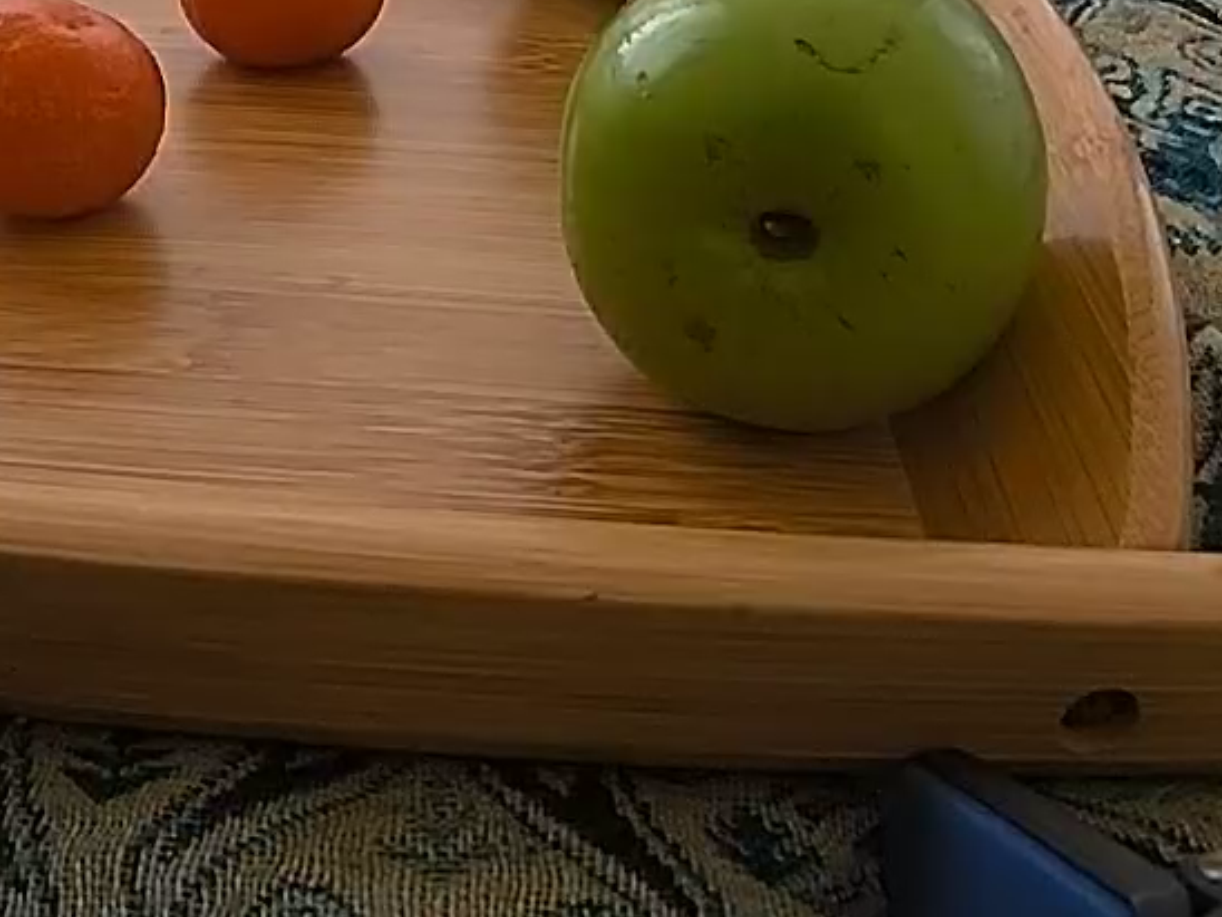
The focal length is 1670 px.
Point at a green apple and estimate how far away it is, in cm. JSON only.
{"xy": [799, 146], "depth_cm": 16.7}
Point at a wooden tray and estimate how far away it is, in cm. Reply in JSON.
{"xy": [266, 447], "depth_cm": 19.1}
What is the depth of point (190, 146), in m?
0.257
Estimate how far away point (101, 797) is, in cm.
15.0
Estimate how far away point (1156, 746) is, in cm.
14.5
